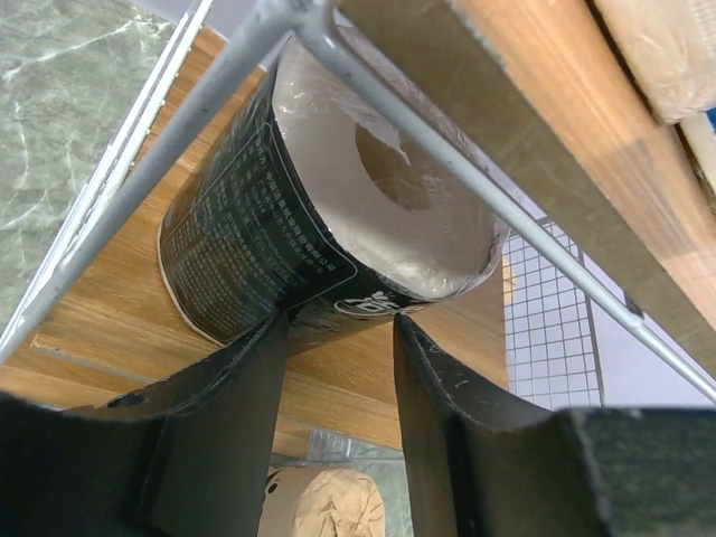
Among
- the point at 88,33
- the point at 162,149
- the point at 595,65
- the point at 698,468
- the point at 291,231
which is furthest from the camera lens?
the point at 88,33

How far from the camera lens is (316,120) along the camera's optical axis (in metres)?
0.119

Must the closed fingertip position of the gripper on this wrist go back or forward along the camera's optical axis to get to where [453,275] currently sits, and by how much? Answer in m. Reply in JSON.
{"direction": "back", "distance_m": 0.018}

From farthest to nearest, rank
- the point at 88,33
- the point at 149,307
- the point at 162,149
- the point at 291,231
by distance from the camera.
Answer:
the point at 88,33 > the point at 149,307 > the point at 291,231 > the point at 162,149

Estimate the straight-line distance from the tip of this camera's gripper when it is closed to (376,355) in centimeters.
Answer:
10.9

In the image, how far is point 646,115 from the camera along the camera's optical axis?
0.119 meters

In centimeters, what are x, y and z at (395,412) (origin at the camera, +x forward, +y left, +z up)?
(24.9, -2.2, -8.0)

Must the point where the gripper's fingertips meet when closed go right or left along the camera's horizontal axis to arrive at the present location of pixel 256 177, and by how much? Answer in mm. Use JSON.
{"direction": "left", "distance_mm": 22}

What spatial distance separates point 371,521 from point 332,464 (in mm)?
127

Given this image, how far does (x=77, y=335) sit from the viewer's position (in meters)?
0.158

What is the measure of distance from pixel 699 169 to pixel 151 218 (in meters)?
0.224

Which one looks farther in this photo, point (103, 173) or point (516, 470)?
point (103, 173)

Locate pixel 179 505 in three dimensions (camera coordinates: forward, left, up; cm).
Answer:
(6.6, 2.7, -3.6)

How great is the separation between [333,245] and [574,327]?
264mm

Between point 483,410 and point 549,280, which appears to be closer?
point 483,410

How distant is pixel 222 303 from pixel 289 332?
0.027 m

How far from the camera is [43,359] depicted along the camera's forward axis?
339mm

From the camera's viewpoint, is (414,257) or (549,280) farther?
(549,280)

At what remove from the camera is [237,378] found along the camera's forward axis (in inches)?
3.67

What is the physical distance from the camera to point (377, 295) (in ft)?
0.418

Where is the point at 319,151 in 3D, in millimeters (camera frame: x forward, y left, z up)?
(118, 10, 32)

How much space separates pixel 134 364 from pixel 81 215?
2.54 inches

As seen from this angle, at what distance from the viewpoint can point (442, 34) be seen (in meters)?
0.043

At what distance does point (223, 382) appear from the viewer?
0.286ft

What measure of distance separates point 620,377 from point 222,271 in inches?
29.81

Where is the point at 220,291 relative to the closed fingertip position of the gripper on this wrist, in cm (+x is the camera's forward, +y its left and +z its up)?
(0.7, 4.2, 1.0)

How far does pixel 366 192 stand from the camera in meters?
0.122
